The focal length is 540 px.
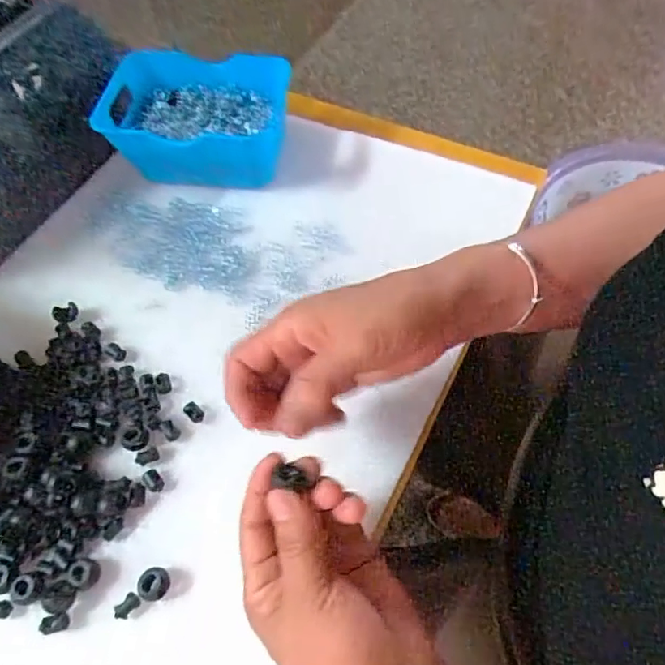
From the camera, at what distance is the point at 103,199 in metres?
0.49

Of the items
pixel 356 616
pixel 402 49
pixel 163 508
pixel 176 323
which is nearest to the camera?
pixel 356 616

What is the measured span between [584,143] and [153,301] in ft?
3.77

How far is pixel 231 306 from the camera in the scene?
42.3 centimetres

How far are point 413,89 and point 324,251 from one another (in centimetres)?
93.5

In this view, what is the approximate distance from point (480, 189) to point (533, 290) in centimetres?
17.7

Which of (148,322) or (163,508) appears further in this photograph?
(148,322)

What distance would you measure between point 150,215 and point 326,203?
0.500 feet

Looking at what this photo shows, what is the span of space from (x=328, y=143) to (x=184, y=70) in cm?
14.1

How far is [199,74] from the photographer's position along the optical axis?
48.8 centimetres

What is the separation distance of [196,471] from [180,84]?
0.34m

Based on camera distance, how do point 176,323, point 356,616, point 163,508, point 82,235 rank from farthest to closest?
point 82,235 → point 176,323 → point 163,508 → point 356,616

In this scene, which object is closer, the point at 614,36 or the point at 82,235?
the point at 82,235

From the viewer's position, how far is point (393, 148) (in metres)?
0.48

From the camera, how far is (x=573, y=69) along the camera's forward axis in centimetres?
125.6

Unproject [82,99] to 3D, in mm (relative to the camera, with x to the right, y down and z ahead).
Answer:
(-225, -211, 503)

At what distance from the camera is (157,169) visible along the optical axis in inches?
18.72

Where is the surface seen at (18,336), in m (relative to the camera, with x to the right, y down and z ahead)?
(-0.235, 0.003, 0.421)

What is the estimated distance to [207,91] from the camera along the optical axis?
1.602ft

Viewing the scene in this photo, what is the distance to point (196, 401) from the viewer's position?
1.275 feet

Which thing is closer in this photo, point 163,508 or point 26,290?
point 163,508

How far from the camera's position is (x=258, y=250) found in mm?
445

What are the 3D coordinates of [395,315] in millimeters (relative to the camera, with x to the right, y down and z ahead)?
(32, -9, 273)
